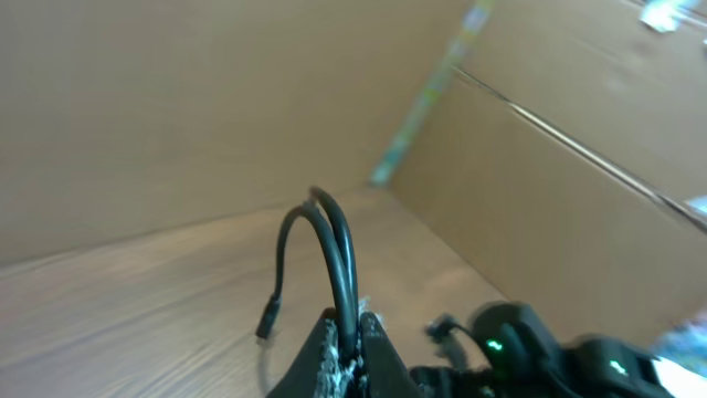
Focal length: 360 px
Prompt: For my depth test, please say which of the spot at pixel (219, 41) and the spot at pixel (424, 187) is the farther object.
Response: The spot at pixel (424, 187).

Prompt: farther from camera: the spot at pixel (251, 81) or the spot at pixel (484, 75)?
Response: The spot at pixel (484, 75) is the farther one.

Prompt: Depth check: is the spot at pixel (524, 74) in front of the spot at pixel (363, 210) from the camera's point of view? True or false?
Response: true

Prompt: How much distance separates the camera from the spot at pixel (285, 344)? A rough figure will do.
Response: The depth is 626 millimetres.

